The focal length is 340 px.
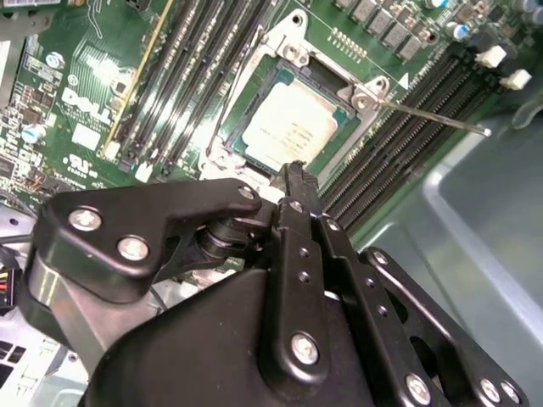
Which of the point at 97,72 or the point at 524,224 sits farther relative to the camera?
the point at 97,72

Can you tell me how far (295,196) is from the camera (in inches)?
5.65

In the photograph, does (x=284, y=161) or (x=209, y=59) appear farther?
(x=284, y=161)

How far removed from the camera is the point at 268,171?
0.202 meters

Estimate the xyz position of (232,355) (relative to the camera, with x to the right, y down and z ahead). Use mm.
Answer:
(-7, 29, 63)

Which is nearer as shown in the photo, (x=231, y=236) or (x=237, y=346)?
(x=237, y=346)

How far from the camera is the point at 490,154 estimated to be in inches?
7.22

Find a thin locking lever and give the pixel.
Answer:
[434, 119]

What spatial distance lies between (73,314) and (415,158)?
194 millimetres

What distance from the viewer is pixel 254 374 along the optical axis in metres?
0.062

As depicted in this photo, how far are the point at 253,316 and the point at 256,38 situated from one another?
140mm

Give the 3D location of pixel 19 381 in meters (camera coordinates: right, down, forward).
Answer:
(-0.153, 0.111, 0.204)

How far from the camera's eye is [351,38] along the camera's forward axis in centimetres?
16.8

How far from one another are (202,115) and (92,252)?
133 mm

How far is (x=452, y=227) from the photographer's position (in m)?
0.180

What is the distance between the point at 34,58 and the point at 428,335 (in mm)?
214

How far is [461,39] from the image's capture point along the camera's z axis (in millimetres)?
163

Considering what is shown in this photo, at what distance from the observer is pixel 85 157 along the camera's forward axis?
0.198 m
